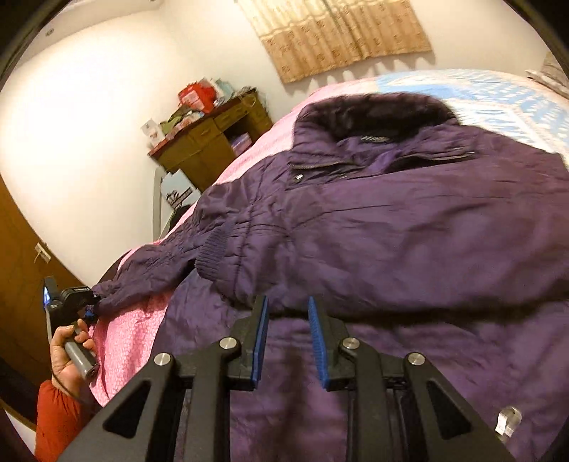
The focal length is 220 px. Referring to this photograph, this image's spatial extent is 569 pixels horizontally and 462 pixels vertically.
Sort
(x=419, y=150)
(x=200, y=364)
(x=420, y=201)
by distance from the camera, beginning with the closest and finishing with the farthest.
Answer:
(x=200, y=364), (x=420, y=201), (x=419, y=150)

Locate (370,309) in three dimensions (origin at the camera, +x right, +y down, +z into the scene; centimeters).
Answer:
(5.0, 3.9, 12.0)

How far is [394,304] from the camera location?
110mm

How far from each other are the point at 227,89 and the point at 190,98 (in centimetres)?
44.8

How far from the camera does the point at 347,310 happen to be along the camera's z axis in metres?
0.13

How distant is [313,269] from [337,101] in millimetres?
277

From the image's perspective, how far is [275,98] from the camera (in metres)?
1.91

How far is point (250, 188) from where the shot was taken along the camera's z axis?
272 millimetres

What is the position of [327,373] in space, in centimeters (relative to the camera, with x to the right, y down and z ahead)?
(1.4, 4.5, 6.5)

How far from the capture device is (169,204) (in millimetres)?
1696

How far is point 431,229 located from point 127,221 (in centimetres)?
184.3

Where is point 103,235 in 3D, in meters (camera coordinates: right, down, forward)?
(-1.356, -0.060, 1.194)

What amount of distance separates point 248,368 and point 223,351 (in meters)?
0.01

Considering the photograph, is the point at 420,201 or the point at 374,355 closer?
the point at 374,355

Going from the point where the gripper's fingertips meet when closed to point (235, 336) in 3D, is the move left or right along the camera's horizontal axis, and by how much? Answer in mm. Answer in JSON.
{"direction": "left", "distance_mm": 22}

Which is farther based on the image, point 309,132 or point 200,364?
point 309,132

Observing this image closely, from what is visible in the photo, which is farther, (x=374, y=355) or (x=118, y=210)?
(x=118, y=210)

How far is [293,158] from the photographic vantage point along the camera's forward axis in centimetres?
25.5

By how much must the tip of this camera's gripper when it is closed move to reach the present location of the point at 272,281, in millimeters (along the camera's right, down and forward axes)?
(-11, -9, 29)

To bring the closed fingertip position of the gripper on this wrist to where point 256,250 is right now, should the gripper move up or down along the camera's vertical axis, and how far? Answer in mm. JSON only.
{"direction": "up", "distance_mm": 31}

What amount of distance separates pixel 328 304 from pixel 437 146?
0.20 metres

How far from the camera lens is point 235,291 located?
0.572 feet

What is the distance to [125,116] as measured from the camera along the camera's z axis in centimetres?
121.3

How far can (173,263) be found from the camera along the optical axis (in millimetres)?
253

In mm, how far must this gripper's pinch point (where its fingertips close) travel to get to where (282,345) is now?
40

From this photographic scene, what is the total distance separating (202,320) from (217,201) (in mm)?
159

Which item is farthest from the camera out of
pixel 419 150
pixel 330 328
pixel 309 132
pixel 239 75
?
pixel 239 75
